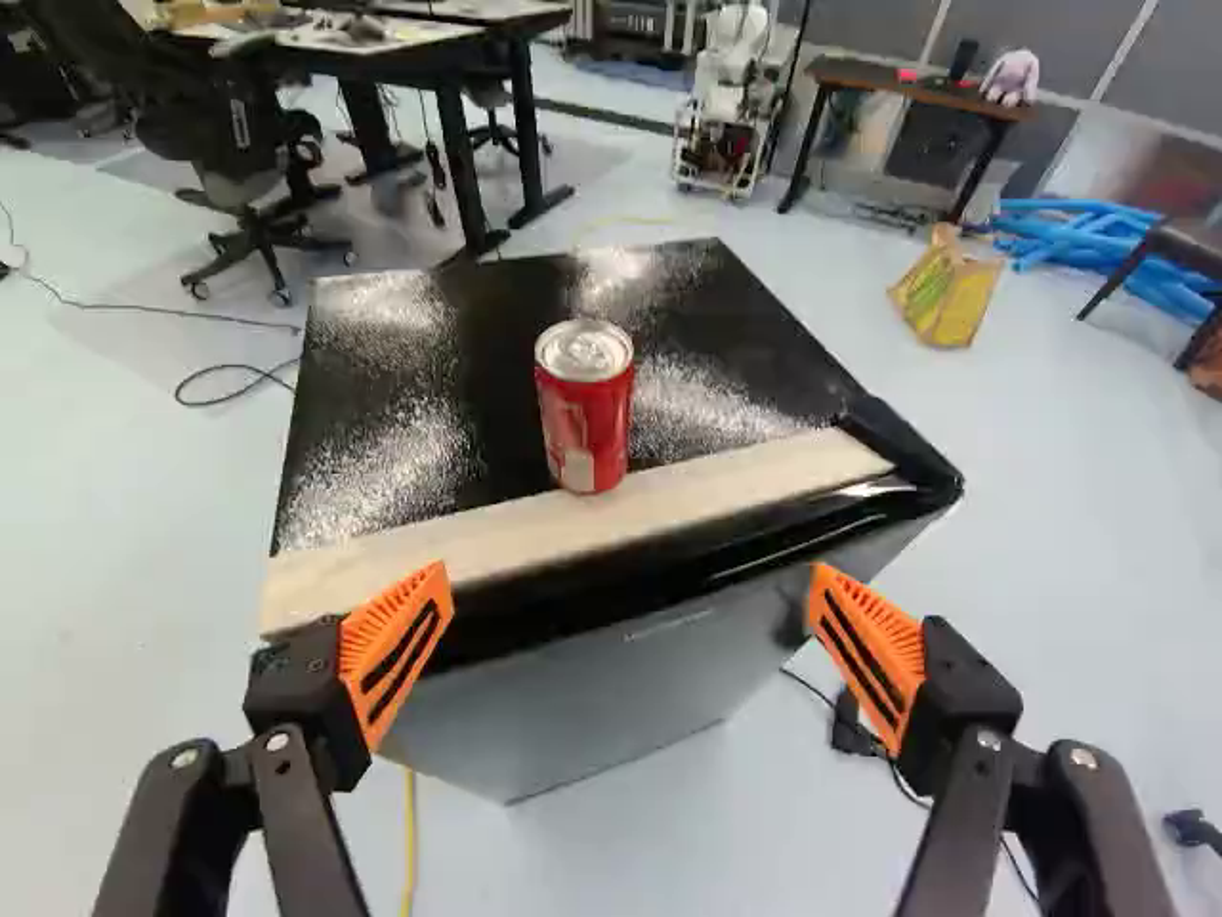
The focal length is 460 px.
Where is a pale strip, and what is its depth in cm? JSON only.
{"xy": [718, 491], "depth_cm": 32.6}
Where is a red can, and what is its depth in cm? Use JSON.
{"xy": [583, 411], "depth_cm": 26.1}
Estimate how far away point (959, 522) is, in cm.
133.2
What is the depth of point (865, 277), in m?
2.218
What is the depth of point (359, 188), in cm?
251.6
